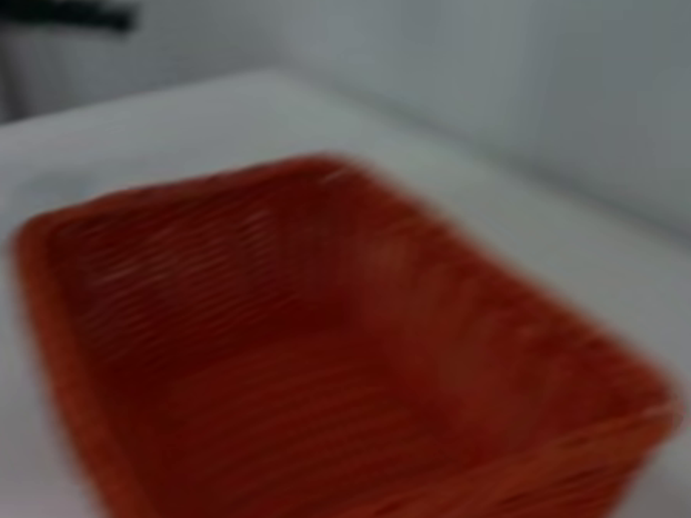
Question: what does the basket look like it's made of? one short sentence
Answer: it looks like woven plastic or wicker.

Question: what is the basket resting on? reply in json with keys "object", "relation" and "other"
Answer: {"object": "basket", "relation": "on", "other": "pale surface"}

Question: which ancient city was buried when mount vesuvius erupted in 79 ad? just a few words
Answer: pompeii, along with herculaneum

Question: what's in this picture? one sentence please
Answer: a blurry close-up of an empty red-orange basket on a pale surface, with a dark object poking in at the top left.

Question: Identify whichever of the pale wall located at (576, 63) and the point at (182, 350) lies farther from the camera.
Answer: the pale wall located at (576, 63)

